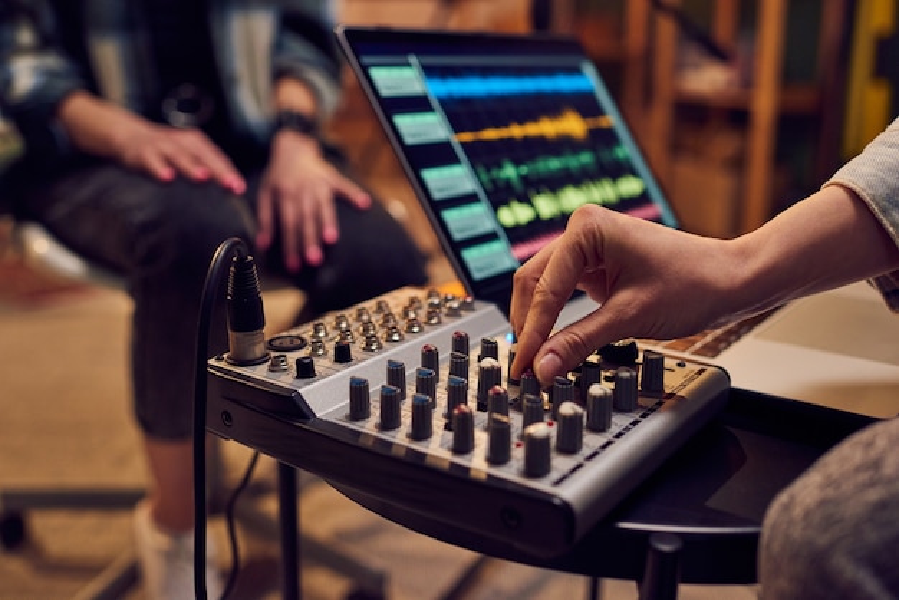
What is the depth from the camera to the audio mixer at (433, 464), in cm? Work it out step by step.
Edges: (212, 359), (647, 477)
Real size parallel to the image plane ≈ 26.4 cm
Apparent size = √((647 − 212)² + (477 − 359)²) = 451 px
Focal length ≈ 850 px
Distance = focal length × real size / apparent size = 850 × 26.4 / 451 = 49.8 cm
